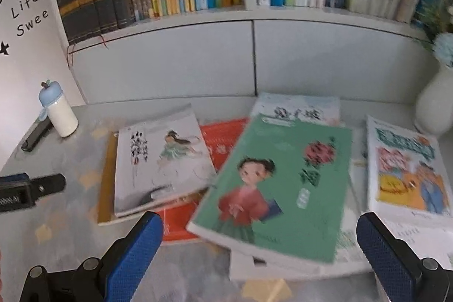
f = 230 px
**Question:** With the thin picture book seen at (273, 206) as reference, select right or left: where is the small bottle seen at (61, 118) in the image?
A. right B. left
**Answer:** B.

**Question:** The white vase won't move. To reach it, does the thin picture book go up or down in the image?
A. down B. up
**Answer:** B.

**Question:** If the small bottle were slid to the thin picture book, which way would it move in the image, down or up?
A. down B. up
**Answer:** A.

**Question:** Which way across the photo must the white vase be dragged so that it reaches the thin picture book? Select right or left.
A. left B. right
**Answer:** A.

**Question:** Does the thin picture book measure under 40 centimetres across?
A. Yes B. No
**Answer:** A.

